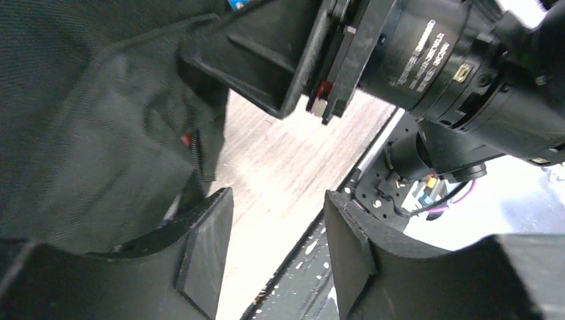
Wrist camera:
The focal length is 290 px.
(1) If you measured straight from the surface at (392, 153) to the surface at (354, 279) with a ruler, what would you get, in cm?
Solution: about 34.9 centimeters
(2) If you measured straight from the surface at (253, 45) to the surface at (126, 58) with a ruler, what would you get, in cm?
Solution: about 6.6 centimeters
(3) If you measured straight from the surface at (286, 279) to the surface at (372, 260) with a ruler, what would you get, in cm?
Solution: about 28.0 centimeters
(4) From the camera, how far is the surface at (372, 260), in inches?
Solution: about 2.8 inches
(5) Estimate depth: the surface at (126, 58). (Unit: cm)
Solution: about 14.6 centimeters
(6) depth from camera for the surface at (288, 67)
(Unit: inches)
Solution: about 5.6 inches
